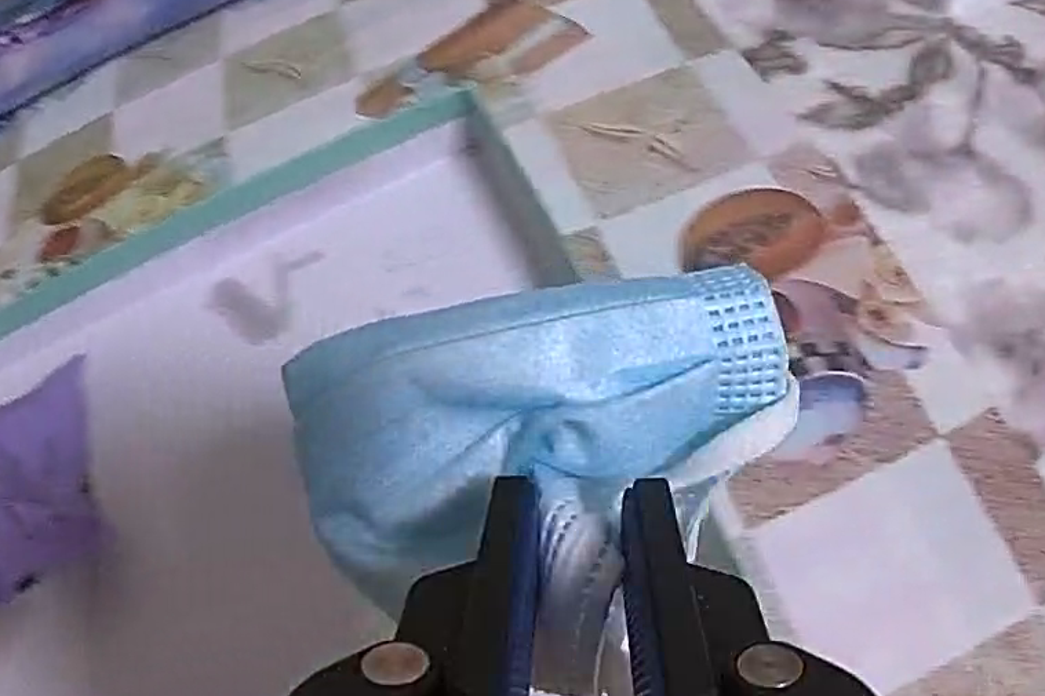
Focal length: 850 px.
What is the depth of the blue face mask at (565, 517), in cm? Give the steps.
Real size ≈ 6.1 cm
Endpoints: (519, 294), (599, 678)
Apparent size = √((599 − 519)² + (678 − 294)²) = 392 px
Distance = focal length × real size ÷ apparent size = 850 × 6.1 ÷ 392 = 13.2 cm
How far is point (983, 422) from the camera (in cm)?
23.5
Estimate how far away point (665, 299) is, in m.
0.13
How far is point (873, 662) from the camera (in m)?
0.20
